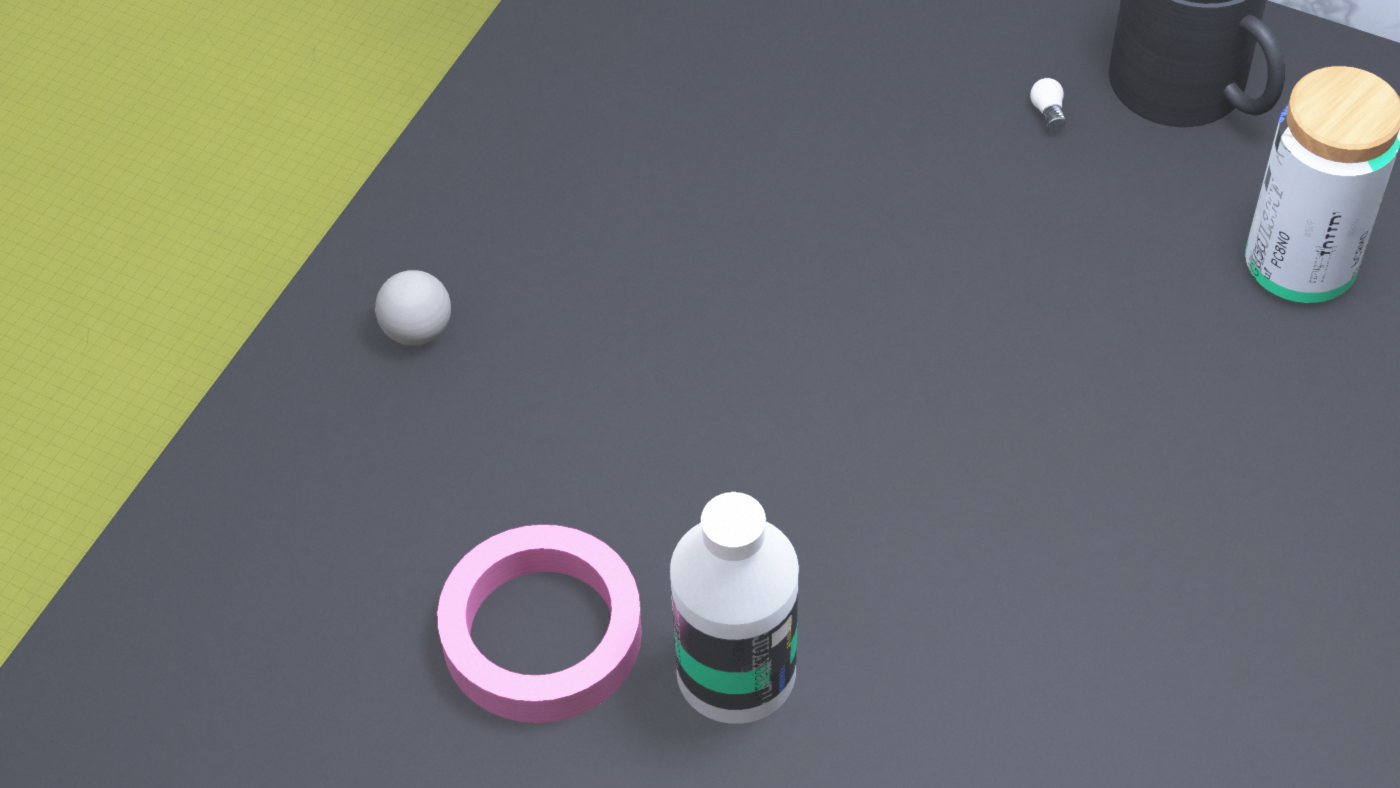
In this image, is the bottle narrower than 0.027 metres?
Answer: Nope
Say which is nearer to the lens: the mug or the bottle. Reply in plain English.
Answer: The bottle is in front.
